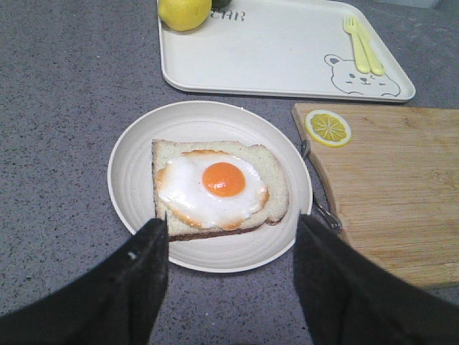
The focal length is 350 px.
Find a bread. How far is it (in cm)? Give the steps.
Position in the image: (257, 154)
Opposite edges: (153, 190), (286, 183)
Span in pixels = √((286 - 153)² + (190 - 183)²) = 133 px
Actual span ≈ 13.4 cm
Depth = focal length × actual span / span in pixels = 350 × 13.4 / 133 = 35.3 cm
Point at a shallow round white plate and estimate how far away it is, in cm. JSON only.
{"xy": [195, 120], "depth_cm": 40.2}
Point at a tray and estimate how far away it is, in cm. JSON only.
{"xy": [287, 48], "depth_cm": 55.4}
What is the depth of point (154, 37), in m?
0.498
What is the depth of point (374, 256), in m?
0.335
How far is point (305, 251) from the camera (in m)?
0.104
